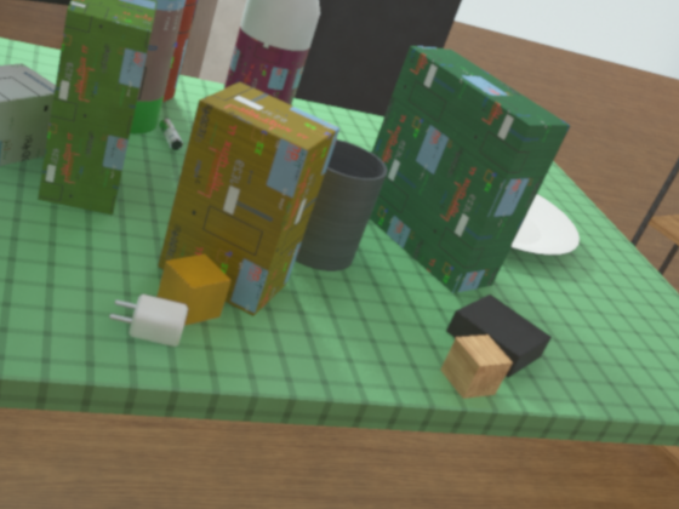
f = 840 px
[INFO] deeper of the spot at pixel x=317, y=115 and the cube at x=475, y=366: spot at pixel x=317, y=115
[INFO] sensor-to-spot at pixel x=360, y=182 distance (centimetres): 76.8
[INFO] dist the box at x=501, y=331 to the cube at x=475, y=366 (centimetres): 8.5
